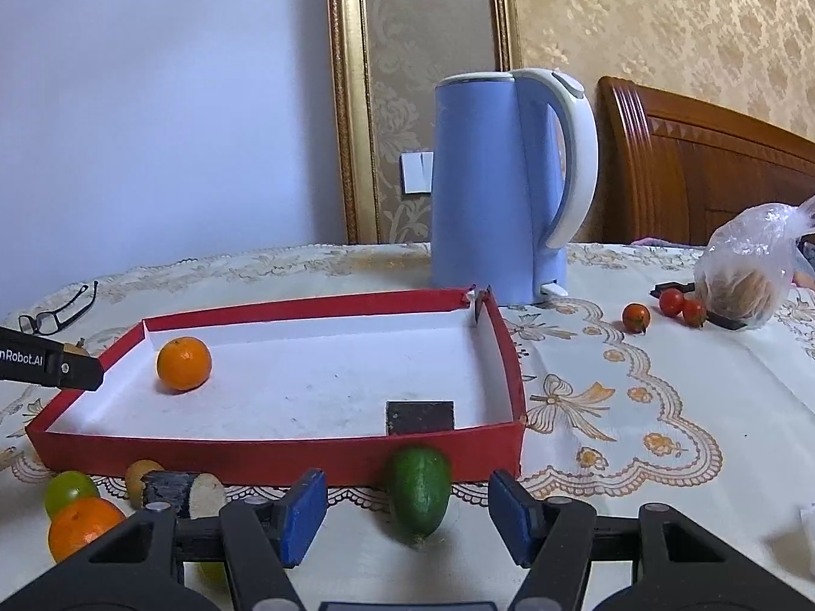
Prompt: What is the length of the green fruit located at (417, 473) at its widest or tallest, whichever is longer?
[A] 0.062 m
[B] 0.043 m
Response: [B] 0.043 m

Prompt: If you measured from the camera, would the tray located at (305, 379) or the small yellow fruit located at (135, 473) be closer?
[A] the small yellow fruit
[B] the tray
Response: [A] the small yellow fruit

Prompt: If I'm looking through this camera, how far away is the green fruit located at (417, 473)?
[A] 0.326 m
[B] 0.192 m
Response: [B] 0.192 m

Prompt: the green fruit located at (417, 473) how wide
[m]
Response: 0.027 m

